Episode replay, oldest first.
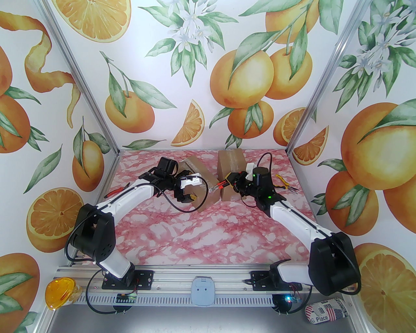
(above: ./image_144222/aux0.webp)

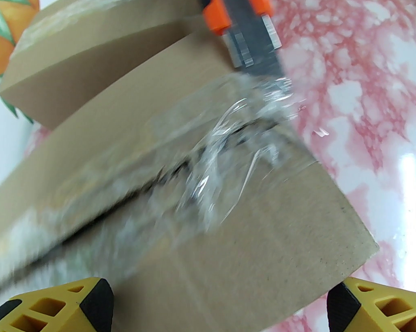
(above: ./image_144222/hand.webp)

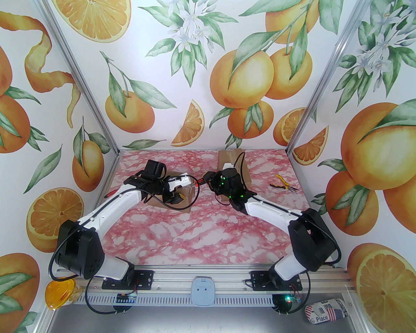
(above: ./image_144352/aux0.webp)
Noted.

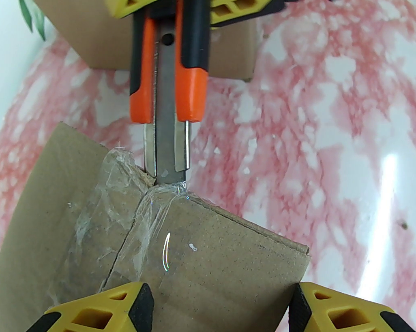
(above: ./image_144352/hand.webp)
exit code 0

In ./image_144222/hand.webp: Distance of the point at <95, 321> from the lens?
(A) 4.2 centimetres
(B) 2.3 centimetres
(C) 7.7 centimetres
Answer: C
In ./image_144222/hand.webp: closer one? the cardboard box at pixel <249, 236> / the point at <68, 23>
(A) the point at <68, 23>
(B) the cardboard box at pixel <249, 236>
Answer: B
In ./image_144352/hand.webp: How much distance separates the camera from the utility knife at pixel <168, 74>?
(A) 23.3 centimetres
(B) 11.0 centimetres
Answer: B
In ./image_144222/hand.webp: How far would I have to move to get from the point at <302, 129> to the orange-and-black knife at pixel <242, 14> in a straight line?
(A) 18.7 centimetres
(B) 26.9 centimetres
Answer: A
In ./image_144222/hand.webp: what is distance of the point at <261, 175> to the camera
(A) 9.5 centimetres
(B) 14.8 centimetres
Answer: A
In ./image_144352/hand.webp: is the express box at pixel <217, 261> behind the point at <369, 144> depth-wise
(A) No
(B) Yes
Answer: A
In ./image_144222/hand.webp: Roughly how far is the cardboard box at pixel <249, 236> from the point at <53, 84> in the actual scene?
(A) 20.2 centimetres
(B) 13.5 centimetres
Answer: A
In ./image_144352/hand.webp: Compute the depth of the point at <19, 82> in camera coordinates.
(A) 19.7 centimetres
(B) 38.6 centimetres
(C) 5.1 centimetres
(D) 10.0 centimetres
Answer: B
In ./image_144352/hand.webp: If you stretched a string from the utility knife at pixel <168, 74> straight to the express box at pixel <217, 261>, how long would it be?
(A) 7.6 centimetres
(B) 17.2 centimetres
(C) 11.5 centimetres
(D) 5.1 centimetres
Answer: A
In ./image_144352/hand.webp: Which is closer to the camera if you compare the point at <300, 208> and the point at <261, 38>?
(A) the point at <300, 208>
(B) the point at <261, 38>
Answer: A
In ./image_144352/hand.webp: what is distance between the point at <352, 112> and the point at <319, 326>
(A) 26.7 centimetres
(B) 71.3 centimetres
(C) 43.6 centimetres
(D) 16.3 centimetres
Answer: A
